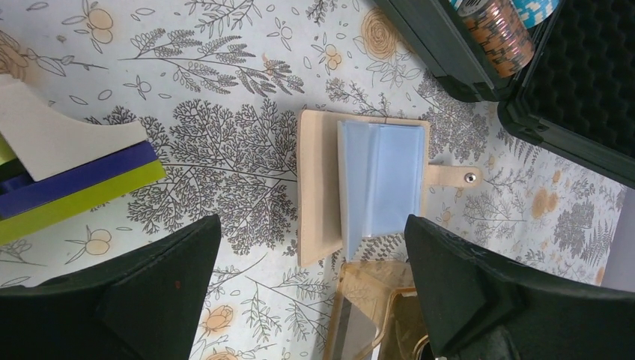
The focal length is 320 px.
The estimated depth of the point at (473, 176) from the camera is 31 centimetres.
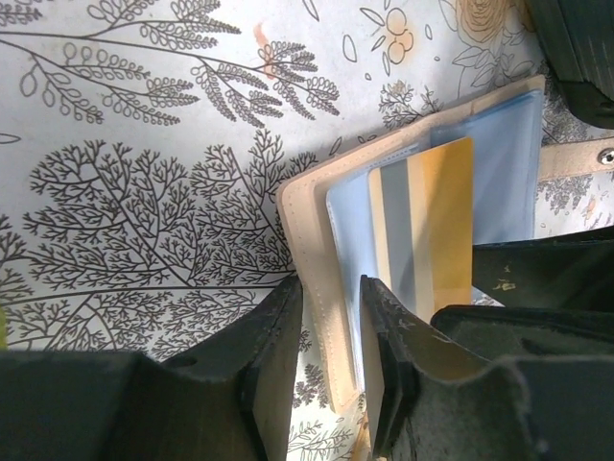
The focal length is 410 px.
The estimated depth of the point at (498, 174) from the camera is 19 centimetres.
